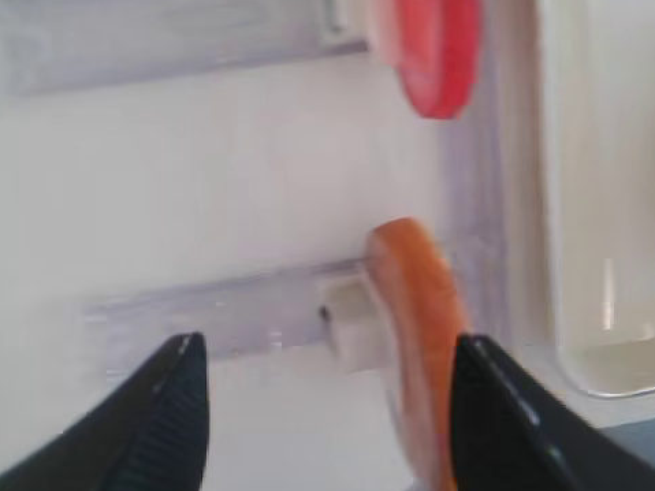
Between pixel column 487, row 484 and pixel column 78, row 484, the nearer to the camera turns out to be pixel column 78, row 484.
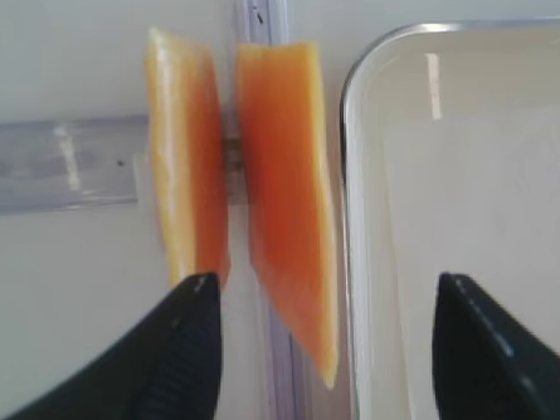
Between pixel column 39, row 203 and pixel column 306, row 196, the nearer to the camera turns out to be pixel column 306, row 196.
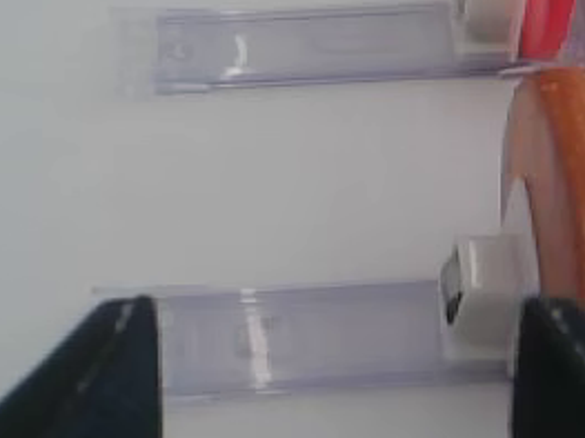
Between pixel column 392, row 305 and pixel column 519, row 414, the nearer to the camera turns out to be pixel column 519, row 414.
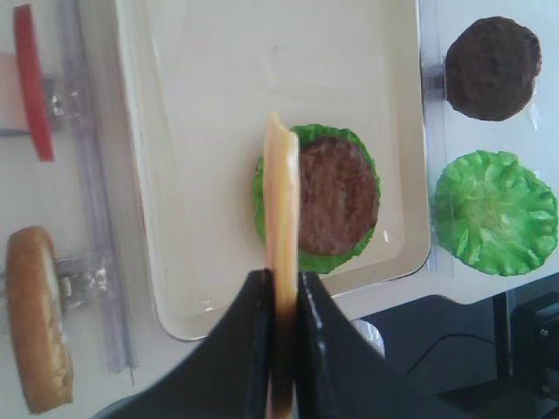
Between pixel column 363, row 385 and pixel column 237, row 155, the nearer to the camera turns out to be pixel column 363, row 385.
